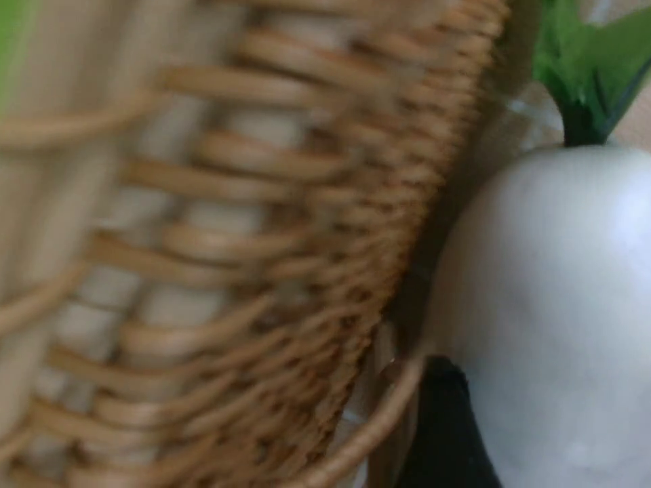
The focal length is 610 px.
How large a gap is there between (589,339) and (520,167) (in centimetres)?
3.1

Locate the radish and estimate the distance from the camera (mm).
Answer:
(583, 270), 94 mm

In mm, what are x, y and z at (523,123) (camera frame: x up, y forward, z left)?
(27, 134, -44)

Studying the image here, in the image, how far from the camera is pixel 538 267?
0.097 m

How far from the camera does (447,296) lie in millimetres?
112

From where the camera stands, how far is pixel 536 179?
4.01 inches

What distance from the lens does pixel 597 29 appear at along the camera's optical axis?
4.29 inches

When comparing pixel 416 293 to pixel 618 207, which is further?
pixel 416 293

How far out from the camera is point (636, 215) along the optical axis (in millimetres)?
95

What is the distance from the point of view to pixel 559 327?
0.313 ft

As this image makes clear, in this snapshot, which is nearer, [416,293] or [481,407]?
[481,407]

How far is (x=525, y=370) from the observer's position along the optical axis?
0.322 ft

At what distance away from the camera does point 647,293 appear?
9.3cm

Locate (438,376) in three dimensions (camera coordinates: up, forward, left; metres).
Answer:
(-0.023, 0.103, -0.019)

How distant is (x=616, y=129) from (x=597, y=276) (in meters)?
0.051

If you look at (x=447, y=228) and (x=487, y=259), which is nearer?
(x=487, y=259)

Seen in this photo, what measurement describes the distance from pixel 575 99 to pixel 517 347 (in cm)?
4.6

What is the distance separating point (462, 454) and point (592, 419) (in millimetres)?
29
